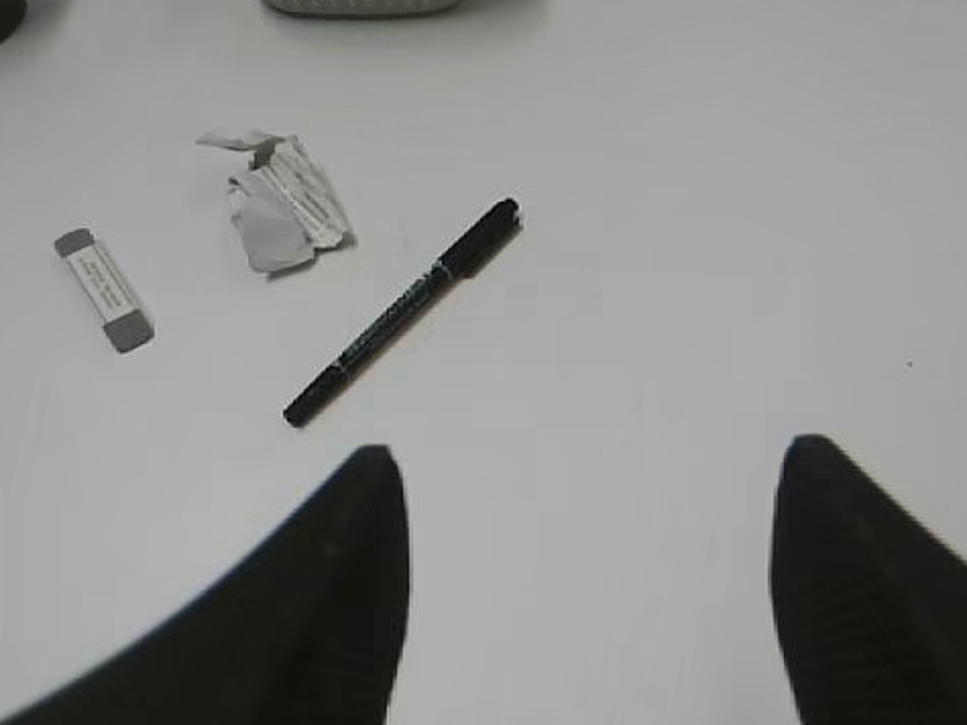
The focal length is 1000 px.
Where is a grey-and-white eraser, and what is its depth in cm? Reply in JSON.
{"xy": [106, 288], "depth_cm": 41.0}
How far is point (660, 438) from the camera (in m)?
0.383
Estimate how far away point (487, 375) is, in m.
0.399
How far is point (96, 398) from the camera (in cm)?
39.1
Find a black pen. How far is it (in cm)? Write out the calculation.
Location: (477, 245)
Endpoints: (288, 421), (518, 208)
Span in pixels = sqrt((518 - 288)^2 + (421 - 208)^2) = 313 px
Actual span: about 13.5 cm
Depth = focal length * actual span / span in pixels = 1000 * 13.5 / 313 = 43.1 cm
